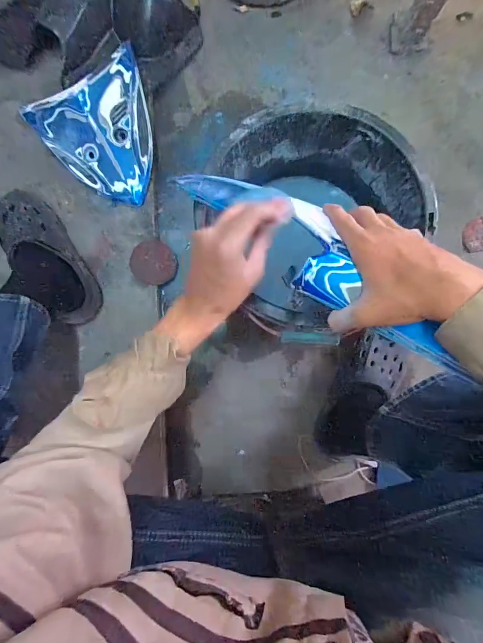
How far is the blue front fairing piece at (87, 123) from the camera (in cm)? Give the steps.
Opposite edges: (67, 87), (143, 203)
Real size ≈ 28.6 cm
Size in the image = √((143 − 67)² + (203 − 87)²) = 139 px
Focal length ≈ 350 px
Distance from the camera = focal length × real size / size in the image = 350 × 28.6 / 139 = 72.0 cm
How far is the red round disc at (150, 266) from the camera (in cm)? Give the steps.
Opposite edges: (129, 263), (178, 263)
Real size ≈ 10.2 cm
Size in the image = 178 − 129 = 49 px
Distance from the camera = focal length × real size / size in the image = 350 × 10.2 / 49 = 72.9 cm
